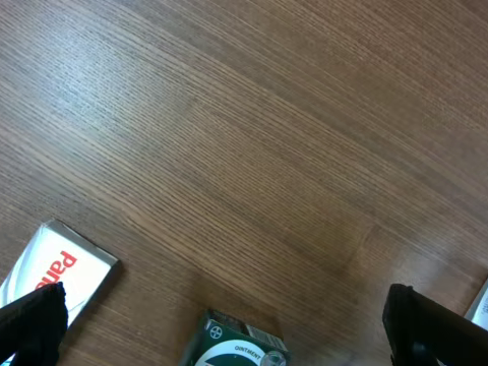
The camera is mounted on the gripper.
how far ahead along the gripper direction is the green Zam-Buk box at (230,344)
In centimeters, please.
About 7.4 cm
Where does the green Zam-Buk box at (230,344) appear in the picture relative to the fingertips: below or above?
Below
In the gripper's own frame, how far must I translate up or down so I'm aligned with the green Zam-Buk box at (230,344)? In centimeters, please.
11.3 cm down
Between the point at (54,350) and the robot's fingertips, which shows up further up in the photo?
The robot's fingertips
